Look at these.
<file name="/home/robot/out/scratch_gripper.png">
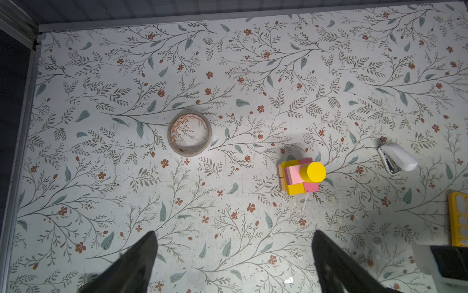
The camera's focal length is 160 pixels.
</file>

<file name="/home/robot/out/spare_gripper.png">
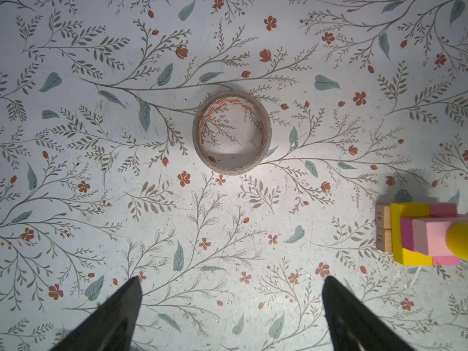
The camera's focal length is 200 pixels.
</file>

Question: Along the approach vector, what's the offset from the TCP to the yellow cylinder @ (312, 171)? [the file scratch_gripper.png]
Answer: Approx. 0.151 metres

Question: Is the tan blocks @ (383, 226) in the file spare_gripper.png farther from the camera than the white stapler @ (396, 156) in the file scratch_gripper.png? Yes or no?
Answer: No

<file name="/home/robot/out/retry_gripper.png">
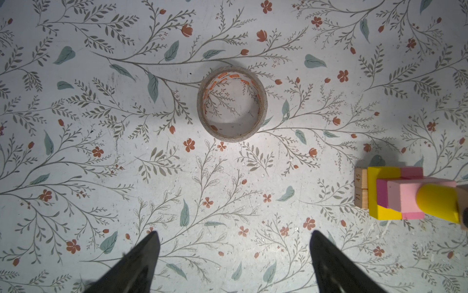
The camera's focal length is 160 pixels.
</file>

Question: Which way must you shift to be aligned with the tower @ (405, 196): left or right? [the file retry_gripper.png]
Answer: Right

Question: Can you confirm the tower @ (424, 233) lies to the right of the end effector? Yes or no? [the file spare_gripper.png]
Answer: Yes

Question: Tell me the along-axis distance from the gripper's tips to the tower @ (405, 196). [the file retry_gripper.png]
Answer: Approx. 0.070 metres

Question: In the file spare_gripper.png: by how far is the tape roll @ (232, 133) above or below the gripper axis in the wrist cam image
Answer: 0.021 metres up

